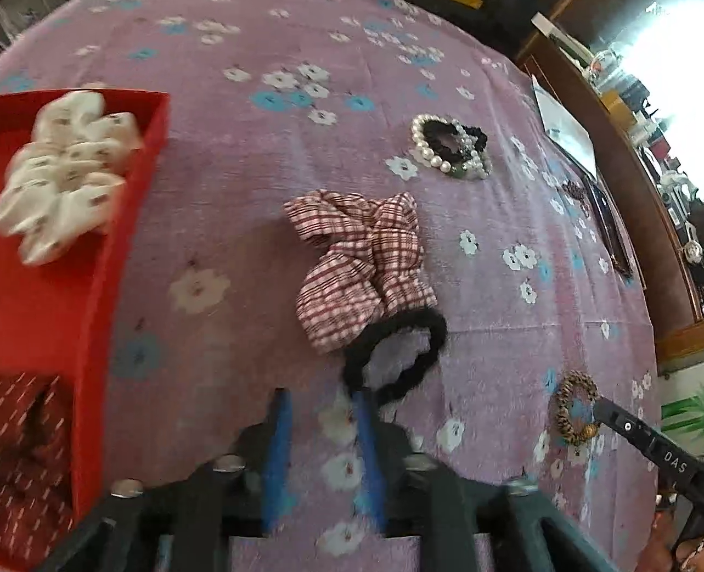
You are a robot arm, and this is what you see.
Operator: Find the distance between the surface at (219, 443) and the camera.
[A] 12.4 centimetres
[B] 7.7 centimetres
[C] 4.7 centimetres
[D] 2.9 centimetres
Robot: [A]
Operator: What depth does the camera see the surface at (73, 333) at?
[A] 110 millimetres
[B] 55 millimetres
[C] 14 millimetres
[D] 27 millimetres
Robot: [A]
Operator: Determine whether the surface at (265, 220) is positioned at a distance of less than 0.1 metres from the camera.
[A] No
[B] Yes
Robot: [A]
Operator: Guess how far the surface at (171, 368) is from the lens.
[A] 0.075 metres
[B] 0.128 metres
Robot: [B]
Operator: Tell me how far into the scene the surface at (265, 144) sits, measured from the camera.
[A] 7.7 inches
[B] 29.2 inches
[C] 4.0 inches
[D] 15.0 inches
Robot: [A]
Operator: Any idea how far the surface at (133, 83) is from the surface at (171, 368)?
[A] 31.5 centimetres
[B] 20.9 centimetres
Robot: [B]
